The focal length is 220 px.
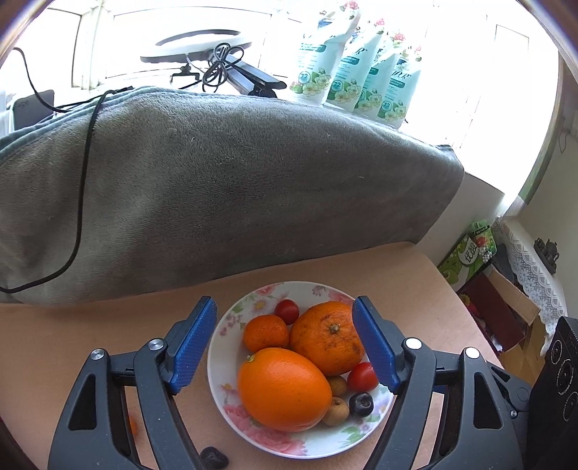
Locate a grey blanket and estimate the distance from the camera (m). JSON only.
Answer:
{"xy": [217, 181], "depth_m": 0.143}

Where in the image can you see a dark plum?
(214, 458)

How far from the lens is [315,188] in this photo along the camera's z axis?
193 mm

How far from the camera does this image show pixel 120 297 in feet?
0.596

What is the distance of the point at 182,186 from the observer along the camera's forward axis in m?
0.133

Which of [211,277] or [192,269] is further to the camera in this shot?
[211,277]

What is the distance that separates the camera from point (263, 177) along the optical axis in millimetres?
160

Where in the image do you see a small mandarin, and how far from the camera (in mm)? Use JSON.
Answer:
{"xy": [266, 333], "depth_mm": 173}

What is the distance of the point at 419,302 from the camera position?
284 millimetres

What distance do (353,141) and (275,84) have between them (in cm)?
8.6

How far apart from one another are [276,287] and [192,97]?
191 millimetres

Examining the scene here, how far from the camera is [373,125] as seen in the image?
193 millimetres

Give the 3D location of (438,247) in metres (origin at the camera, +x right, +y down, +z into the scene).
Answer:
(0.445, 0.020, 0.533)

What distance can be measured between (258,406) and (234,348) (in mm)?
67

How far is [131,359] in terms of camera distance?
0.201ft

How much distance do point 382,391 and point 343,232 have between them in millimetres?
188

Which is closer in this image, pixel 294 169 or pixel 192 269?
pixel 294 169

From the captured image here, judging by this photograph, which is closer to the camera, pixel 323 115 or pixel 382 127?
pixel 323 115

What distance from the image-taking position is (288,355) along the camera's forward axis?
0.479ft

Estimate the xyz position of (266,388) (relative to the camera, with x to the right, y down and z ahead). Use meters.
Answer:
(-0.012, 0.098, 0.123)

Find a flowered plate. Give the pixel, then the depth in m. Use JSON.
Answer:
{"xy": [231, 409], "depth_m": 0.133}
